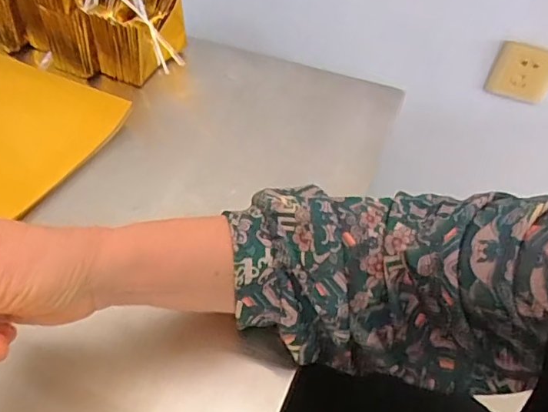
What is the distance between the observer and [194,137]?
0.526m

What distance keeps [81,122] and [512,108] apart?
650mm

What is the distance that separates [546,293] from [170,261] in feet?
0.675

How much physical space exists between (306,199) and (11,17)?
0.434m

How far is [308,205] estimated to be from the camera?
0.341 metres

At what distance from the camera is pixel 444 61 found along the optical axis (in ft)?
2.672

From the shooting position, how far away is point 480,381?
366mm

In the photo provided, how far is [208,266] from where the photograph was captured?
1.034 ft

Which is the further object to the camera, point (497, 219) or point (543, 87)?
point (543, 87)

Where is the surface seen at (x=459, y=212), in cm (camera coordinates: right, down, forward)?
(11.5, 0.4, 32.2)

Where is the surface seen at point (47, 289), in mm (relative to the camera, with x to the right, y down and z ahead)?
(-123, 45, 268)

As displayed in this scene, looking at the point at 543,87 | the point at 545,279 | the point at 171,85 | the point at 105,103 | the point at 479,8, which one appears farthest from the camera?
the point at 543,87

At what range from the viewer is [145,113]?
0.562 meters

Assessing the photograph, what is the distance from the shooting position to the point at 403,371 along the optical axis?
35.7 cm

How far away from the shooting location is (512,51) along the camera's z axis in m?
0.765

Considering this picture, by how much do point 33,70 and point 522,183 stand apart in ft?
2.494

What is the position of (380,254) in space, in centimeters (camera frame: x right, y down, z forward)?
(7.0, 3.2, 33.8)

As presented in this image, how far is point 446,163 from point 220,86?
45.2 cm

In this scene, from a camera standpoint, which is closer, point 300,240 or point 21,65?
point 300,240

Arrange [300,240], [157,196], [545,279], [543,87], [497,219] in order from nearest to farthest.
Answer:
[545,279] → [497,219] → [300,240] → [157,196] → [543,87]

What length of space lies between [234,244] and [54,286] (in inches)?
4.31

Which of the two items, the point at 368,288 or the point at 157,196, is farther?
the point at 157,196

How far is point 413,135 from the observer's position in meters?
0.824
